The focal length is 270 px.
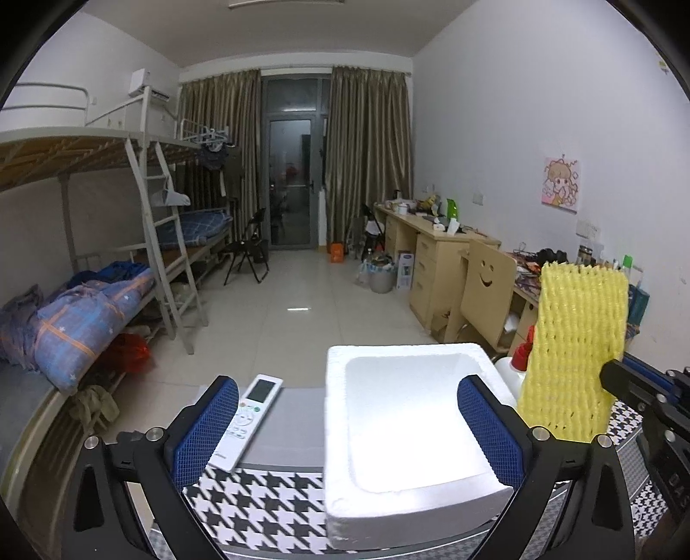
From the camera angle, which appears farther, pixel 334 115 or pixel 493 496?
pixel 334 115

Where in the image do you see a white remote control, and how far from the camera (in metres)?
[246, 422], 0.331 metres

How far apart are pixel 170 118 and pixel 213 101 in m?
0.653

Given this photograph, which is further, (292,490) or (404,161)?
(404,161)

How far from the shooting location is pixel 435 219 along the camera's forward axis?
6.349 feet

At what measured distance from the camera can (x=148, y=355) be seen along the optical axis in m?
1.283

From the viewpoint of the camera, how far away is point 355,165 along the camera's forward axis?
3251mm

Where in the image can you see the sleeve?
(574, 349)

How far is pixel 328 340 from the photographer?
1.857 meters

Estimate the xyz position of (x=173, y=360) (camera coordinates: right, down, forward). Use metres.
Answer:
(-1.185, 0.413, 1.497)

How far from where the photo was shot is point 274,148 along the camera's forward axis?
3180mm

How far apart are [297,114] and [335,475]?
398.7 cm

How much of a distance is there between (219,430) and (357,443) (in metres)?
0.251

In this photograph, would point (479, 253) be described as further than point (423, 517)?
Yes

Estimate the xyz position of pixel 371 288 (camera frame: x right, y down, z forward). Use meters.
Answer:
(0.245, -0.112, 2.634)

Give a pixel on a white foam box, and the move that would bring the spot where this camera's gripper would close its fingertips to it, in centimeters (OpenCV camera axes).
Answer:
(414, 435), offset (8.6, 13.8, 16.9)

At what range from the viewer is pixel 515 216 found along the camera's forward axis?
1.521 meters

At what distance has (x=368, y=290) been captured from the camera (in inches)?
103.16

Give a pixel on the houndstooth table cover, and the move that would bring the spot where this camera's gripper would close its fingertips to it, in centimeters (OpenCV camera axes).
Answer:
[259, 504], offset (-10.5, 21.1, 10.6)

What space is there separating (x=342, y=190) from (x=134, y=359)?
3087 mm

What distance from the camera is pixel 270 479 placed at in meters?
0.273
